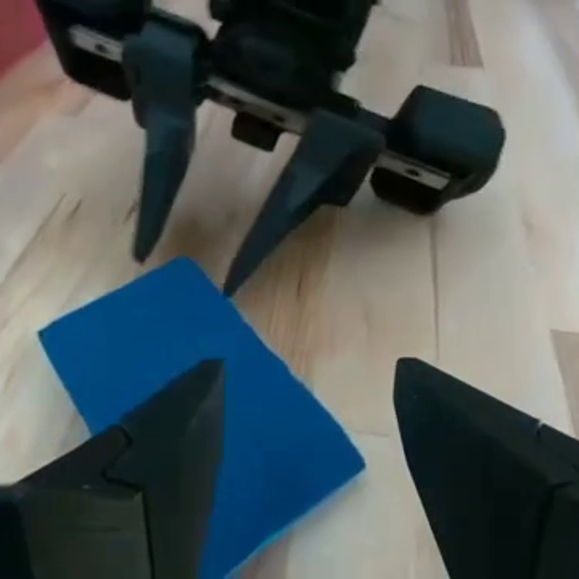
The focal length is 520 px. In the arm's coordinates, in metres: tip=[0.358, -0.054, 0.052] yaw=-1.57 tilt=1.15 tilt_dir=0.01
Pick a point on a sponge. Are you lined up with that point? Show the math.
Sponge: at (271, 417)
Going straight down, the gripper lands at: (306, 494)
Offset right in the image ≈ -0.010 m
Offset up in the image ≈ 0.023 m
Image right, in the arm's axes = (cos(yaw), sin(yaw)) = (cos(-1.57), sin(-1.57)) = (0.001, -1.000)
Image up, in the arm's axes = (-sin(yaw), cos(yaw)) = (1.000, 0.001)
Move = offset right × image right + offset up × image up = -0.010 × (0.001, -1.000) + 0.023 × (1.000, 0.001) = (0.023, 0.010) m
New position = tip + move = (0.358, -0.054) + (0.023, 0.010) = (0.381, -0.044) m
Length of the move = √(0.023² + 0.010²) = 0.025 m
Lined up (within 0.02 m)? 0.025 ≥ 0.02, so no
